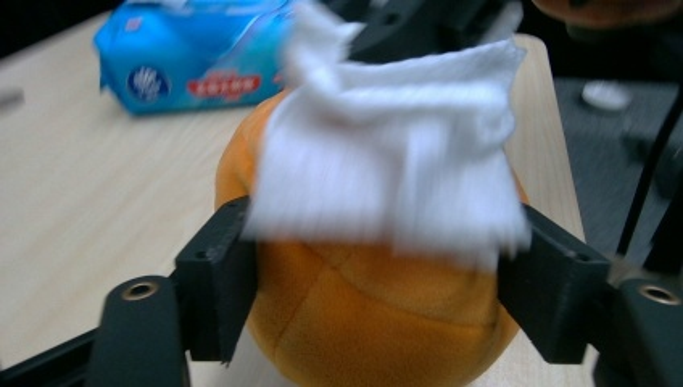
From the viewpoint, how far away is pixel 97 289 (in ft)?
0.631

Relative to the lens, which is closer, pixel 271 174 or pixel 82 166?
pixel 271 174

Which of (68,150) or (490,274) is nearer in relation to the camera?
(490,274)

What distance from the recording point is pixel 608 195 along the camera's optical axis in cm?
105.6

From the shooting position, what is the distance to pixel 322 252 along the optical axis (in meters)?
0.077

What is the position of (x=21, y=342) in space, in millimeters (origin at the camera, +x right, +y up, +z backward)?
(-160, -74, -174)

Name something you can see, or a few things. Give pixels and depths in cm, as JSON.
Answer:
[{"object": "toy", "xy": [374, 310], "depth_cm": 7.5}]

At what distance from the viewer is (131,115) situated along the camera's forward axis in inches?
12.40

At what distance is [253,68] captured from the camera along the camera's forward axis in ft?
0.932

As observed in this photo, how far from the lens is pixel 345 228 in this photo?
6.8 cm

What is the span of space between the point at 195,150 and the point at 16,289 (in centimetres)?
13.6

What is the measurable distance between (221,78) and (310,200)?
0.842ft

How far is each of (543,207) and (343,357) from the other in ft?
0.608

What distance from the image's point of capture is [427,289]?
0.074 metres

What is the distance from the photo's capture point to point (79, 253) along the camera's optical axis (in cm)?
21.0

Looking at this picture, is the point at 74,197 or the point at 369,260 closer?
the point at 369,260

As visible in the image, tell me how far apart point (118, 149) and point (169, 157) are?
5.0 centimetres

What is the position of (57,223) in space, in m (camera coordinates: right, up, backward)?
(-0.188, -0.019, -0.229)
